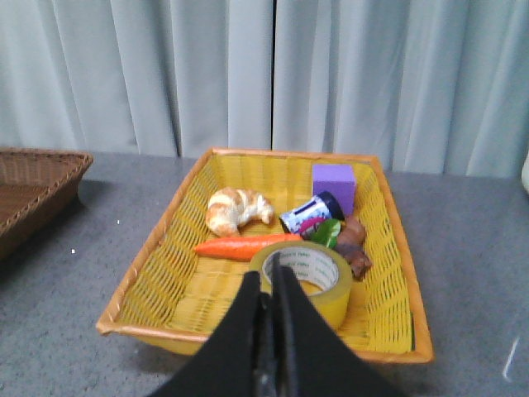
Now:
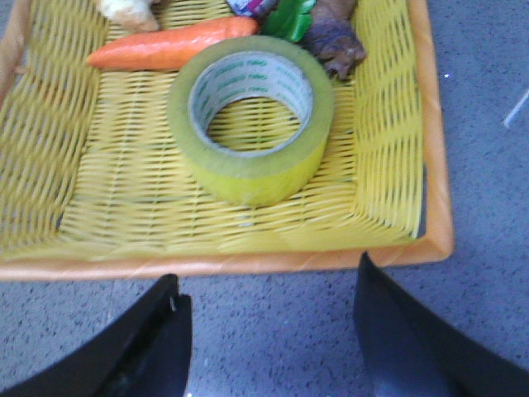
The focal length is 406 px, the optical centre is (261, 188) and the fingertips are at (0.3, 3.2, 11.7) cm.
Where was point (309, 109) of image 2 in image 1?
[336, 278]
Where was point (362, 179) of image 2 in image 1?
[373, 332]
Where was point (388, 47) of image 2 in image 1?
[385, 258]
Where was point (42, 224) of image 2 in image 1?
[152, 327]
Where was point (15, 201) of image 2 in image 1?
[142, 308]
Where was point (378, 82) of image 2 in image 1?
[380, 277]
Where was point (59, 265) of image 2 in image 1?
[175, 332]
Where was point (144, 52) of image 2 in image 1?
[232, 246]
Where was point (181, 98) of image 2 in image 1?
[258, 263]
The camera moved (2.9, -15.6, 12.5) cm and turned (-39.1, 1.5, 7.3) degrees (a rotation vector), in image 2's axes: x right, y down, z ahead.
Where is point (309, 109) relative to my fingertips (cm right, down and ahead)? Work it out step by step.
In image 1: (336, 278)
Lens distortion: small
Corrected for the turn = (336, 278) rotated by (39.1, -1.5, -7.3) degrees = (324, -26)
Parallax in y = -26 - 109 = -135 px
Pixels from centre = -26 - 188 = -214 px
Depth = (focal length · move down - pixels from centre · move ahead) / parallax = (406 · (-15.6) - (-214) · 12.5) / (-135) = (-6333.6 - (-2675)) / (-135) = -3658.6 / (-135) = 27.1 cm
Right of the camera = (x - centre x) · depth / focal length = (309 - 261) · 27.1 / 406 = 3.2 cm
Down from the camera = (y - centre y) · depth / focal length = (109 - 188) · 27.1 / 406 = -5.3 cm
Offset = (right, down, depth) - fingertips = (3.2, -5.3, 27.1) - (0.3, 3.2, 11.7) = (2.9, -8.5, 15.4) cm
Is that point where the fingertips would close? no
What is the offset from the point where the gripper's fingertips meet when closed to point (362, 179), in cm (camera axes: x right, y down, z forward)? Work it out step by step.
In image 1: (373, 332)
Lens distortion: small
Corrected for the turn = (373, 332) rotated by (39.1, -1.5, -7.3) degrees = (362, 29)
Parallax in y = 29 - 179 = -150 px
Pixels from centre = 29 - 188 = -159 px
Depth = (focal length · move down - pixels from centre · move ahead) / parallax = (406 · (-15.6) - (-159) · 12.5) / (-150) = (-6333.6 - (-1987.5)) / (-150) = -4346.1 / (-150) = 29.0 cm
Right of the camera = (x - centre x) · depth / focal length = (362 - 261) · 29.0 / 406 = 7.2 cm
Down from the camera = (y - centre y) · depth / focal length = (179 - 188) · 29.0 / 406 = -0.6 cm
Offset = (right, down, depth) - fingertips = (7.2, -0.6, 29.0) - (0.3, 3.2, 11.7) = (6.9, -3.8, 17.3) cm
Is that point where the fingertips would close? no
